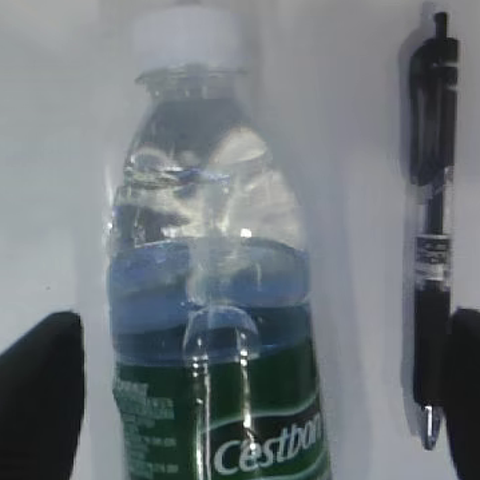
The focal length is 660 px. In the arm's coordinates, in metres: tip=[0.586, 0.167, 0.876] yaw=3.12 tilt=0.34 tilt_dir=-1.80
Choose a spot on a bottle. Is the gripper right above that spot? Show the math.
Bottle: pixel (226, 440)
Where the gripper would land: (247, 299)
Gap right in the picture ≈ -0.005 m
Gap up in the picture ≈ -0.035 m
Picture right, in the arm's axes = (cos(yaw), sin(yaw)) = (cos(3.12), sin(3.12)) = (-1.000, 0.022)
Picture up, in the arm's axes = (-sin(yaw), cos(yaw)) = (-0.022, -1.000)
Move = gap right · picture right + gap up · picture up = -0.005 · (-1.000, 0.022) + (-0.035) · (-0.022, -1.000) = (0.006, 0.035) m
New position = tip + move = (0.586, 0.167) + (0.006, 0.035) = (0.592, 0.202) m
Distance to move = √(0.006² + 0.035²) = 0.036 m
Lined up (within 0.02 m)? 0.036 ≥ 0.02, so no
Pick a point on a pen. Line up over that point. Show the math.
Pen: pixel (433, 75)
Where the gripper would land: (247, 299)
Gap right in the picture ≈ 0.065 m
Gap up in the picture ≈ 0.064 m
Picture right, in the arm's axes = (cos(yaw), sin(yaw)) = (cos(3.12), sin(3.12)) = (-1.000, 0.022)
Picture up, in the arm's axes = (-sin(yaw), cos(yaw)) = (-0.022, -1.000)
Move = gap right · picture right + gap up · picture up = 0.065 · (-1.000, 0.022) + 0.064 · (-0.022, -1.000) = (-0.066, -0.063) m
New position = tip + move = (0.586, 0.167) + (-0.066, -0.063) = (0.520, 0.104) m
Distance to move = √((-0.066)² + (-0.063)²) = 0.091 m
Lined up before moving (within 0.02 m)? 0.091 ≥ 0.02, so no
